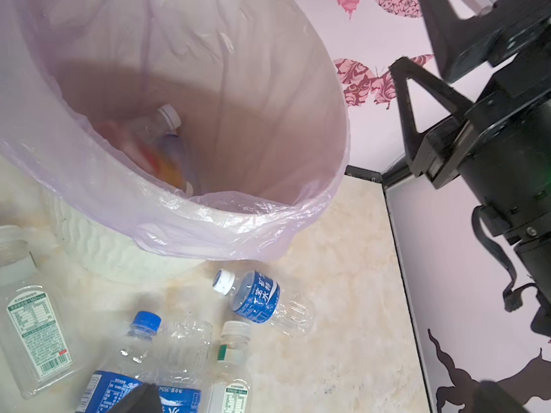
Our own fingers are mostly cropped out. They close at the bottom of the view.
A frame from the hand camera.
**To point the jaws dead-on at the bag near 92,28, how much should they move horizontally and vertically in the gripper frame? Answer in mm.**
The sideways and vertical offset from the gripper's axis to the bag near 92,28 is 202 mm left and 95 mm up.

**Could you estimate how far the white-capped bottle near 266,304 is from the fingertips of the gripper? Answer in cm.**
I'd put it at 39.6 cm.

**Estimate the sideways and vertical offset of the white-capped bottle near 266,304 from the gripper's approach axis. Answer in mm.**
Move the gripper 63 mm left and 234 mm down.

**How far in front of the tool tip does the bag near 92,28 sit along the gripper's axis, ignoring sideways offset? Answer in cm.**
Around 28.9 cm forward.

